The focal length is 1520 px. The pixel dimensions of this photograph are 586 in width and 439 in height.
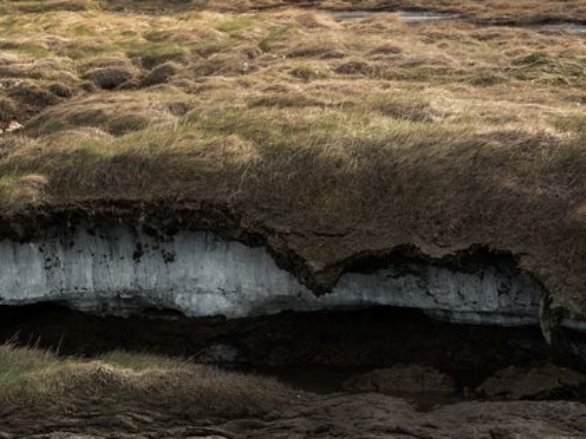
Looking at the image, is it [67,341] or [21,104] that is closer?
[67,341]

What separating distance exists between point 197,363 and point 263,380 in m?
1.60

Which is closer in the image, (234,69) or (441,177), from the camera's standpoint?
(441,177)

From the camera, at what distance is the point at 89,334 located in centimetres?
2519

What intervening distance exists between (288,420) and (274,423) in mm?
204

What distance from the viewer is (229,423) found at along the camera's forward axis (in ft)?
69.7

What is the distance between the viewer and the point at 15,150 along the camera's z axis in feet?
96.5

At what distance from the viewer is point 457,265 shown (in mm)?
23869

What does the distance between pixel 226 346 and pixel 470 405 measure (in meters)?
4.71

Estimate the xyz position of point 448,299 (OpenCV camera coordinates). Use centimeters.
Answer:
(246, 128, 2425)

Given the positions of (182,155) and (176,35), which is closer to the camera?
(182,155)

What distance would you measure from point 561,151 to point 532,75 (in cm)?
928

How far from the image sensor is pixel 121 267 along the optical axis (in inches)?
1011

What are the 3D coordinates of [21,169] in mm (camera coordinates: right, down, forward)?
(-4991, -919, 27816)

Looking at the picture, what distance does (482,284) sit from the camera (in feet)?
78.7

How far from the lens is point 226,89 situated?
3305 cm

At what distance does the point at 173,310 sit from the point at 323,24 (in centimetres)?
1958

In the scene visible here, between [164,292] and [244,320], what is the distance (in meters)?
1.47

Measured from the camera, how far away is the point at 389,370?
76.6ft

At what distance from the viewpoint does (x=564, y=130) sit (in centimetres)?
2641

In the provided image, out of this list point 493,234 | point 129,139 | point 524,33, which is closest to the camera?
point 493,234

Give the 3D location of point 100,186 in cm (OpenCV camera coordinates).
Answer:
(-338, -58, 2658)

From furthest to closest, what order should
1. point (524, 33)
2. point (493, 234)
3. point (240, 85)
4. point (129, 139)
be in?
1. point (524, 33)
2. point (240, 85)
3. point (129, 139)
4. point (493, 234)
